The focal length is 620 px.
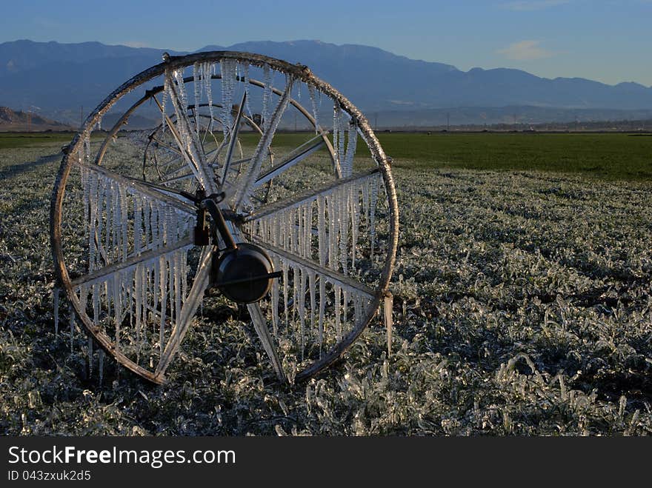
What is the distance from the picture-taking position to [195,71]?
4461 mm

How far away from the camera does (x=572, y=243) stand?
10.6 m

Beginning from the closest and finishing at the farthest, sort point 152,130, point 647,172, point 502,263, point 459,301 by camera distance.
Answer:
point 459,301, point 502,263, point 152,130, point 647,172

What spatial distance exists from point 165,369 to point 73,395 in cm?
75

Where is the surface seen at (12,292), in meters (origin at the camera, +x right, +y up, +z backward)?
(-3.82, -0.60, -7.54)

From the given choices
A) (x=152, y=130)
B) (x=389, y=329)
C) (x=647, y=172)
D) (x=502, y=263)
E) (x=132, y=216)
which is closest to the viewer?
(x=389, y=329)

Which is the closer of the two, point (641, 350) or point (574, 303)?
point (641, 350)

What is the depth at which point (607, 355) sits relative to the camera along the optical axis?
18.8ft

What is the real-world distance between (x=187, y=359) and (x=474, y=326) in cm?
295

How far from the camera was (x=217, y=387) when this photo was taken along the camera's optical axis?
16.9ft

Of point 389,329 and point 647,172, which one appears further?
point 647,172

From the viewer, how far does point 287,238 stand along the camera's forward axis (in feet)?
17.2

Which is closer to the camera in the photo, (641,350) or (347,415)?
(347,415)

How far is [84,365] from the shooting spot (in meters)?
5.50

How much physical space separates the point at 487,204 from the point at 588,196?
12.1ft

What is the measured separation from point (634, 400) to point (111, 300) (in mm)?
5567

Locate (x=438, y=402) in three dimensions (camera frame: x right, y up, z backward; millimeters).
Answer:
(867, -1225, -4777)

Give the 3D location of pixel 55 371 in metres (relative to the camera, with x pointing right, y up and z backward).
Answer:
(-2.37, -1.11, -5.40)

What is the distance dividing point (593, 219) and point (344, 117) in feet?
32.3

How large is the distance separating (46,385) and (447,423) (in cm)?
324

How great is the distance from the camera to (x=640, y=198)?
1705 cm

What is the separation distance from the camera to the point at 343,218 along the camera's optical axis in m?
4.95
